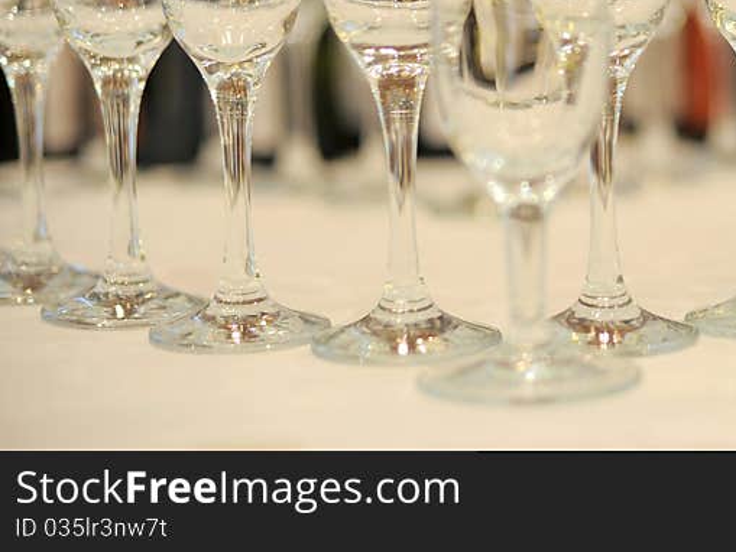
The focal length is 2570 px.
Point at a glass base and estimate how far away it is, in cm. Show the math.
Pixel: (529, 377)
Endpoints: (420, 380), (639, 372)
Apparent size = sqrt((639 - 420)^2 + (380 - 372)^2) = 219 px
Actual size: about 6.1 cm
Depth = focal length * actual size / apparent size = 2570 * 6.1 / 219 = 71.6 cm
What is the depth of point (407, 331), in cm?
77.0
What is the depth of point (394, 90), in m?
0.780
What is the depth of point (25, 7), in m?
0.877
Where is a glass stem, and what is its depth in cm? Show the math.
Pixel: (401, 184)
Endpoints: (398, 71), (407, 311)
Apparent size = sqrt((407 - 398)^2 + (311 - 71)^2) = 240 px
Actual size: about 7.3 cm
Depth = focal length * actual size / apparent size = 2570 * 7.3 / 240 = 78.2 cm
